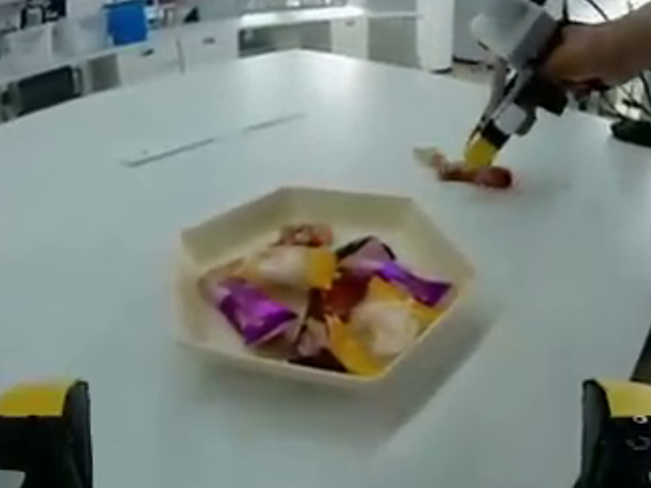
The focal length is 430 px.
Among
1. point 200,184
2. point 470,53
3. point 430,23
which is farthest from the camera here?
point 470,53

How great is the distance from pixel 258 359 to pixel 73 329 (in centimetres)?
15.8

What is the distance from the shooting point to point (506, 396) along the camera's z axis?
0.731ft

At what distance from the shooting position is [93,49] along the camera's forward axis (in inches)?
79.92

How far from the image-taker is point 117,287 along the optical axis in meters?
0.315

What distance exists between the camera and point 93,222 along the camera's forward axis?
40.0cm

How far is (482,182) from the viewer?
0.441 metres

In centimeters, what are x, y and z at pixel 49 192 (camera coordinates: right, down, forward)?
(-35.7, -5.8, 46.4)

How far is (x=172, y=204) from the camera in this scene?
0.430 meters

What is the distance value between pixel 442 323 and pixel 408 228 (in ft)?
0.349

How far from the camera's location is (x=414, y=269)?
321mm

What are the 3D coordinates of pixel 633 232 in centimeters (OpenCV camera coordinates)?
(31.4, -0.3, 35.2)

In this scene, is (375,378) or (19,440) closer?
(19,440)

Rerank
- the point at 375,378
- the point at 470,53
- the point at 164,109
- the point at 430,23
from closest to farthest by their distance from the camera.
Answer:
the point at 375,378 → the point at 164,109 → the point at 430,23 → the point at 470,53

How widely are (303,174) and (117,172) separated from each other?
0.250 metres

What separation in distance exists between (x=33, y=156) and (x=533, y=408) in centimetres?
75.6

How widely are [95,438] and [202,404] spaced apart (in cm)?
6.9

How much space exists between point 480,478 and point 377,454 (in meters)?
0.055

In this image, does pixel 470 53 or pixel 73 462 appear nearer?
pixel 73 462

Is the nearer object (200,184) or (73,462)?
(73,462)

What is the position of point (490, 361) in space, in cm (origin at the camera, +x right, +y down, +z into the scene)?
(10.3, 7.6, 24.6)

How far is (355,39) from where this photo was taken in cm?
311.2

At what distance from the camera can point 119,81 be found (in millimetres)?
2068
